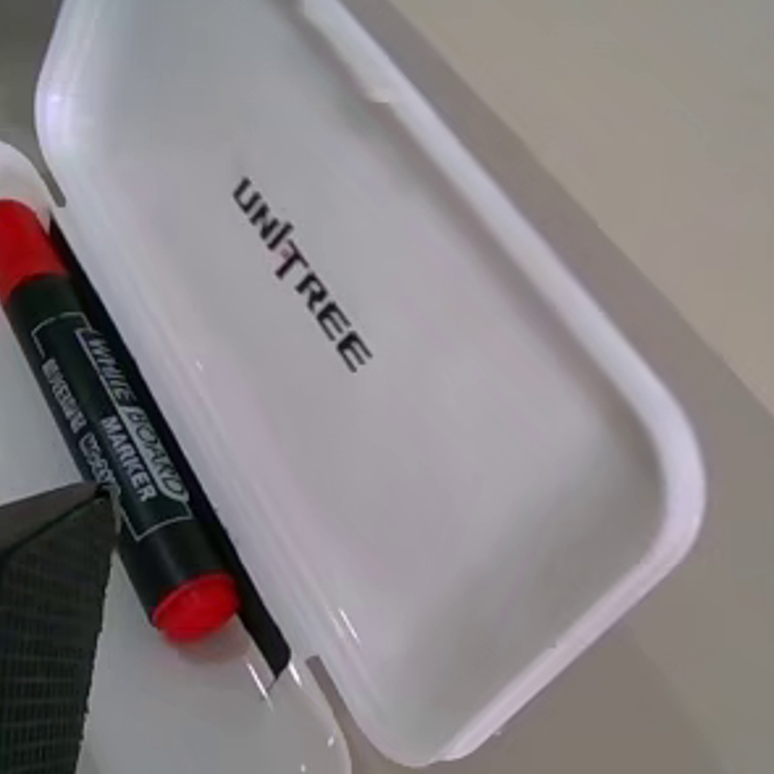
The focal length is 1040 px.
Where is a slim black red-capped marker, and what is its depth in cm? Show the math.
Location: (182, 581)
Endpoints: (63, 436), (138, 399)
Apparent size = √((138 - 63)² + (436 - 399)²) = 84 px
Actual size ≈ 1.7 cm
Depth = focal length · actual size / apparent size = 1040 · 1.7 / 84 = 21.0 cm
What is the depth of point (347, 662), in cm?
19.1
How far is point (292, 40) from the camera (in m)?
0.192
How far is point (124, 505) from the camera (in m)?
0.204
